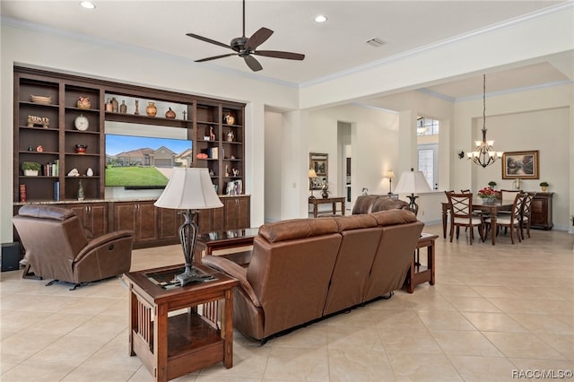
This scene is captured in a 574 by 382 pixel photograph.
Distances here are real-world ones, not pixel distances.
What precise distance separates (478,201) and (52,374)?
950 cm

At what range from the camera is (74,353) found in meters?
2.43

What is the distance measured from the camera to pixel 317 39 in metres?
5.25

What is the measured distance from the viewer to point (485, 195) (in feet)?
23.2

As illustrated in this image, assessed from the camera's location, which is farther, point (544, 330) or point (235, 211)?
point (235, 211)

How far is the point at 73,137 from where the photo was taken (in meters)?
5.60

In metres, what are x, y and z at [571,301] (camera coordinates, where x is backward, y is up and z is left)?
(-3.50, -1.12, -2.88)

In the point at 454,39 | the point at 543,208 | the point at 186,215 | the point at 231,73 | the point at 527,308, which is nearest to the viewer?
the point at 186,215

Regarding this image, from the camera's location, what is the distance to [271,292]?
237cm

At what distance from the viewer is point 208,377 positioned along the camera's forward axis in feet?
7.04

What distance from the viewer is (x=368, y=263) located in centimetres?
294

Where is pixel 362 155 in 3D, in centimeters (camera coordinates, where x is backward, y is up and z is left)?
(-1007, 103, -221)

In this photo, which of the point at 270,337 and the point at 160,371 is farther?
the point at 270,337

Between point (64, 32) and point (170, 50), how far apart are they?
4.92 feet

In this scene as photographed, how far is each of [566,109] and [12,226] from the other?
11.4 meters

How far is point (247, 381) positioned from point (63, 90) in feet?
17.0

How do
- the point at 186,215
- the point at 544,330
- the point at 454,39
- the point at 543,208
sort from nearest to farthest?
the point at 186,215, the point at 544,330, the point at 454,39, the point at 543,208

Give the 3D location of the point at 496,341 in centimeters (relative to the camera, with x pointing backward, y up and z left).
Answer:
(-264, -115, -160)

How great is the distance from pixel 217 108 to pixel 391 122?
20.5 ft

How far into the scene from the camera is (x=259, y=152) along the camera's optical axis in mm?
7379

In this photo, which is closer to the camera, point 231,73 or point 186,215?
point 186,215

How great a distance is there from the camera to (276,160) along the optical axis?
893 centimetres

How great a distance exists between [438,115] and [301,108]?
161 inches
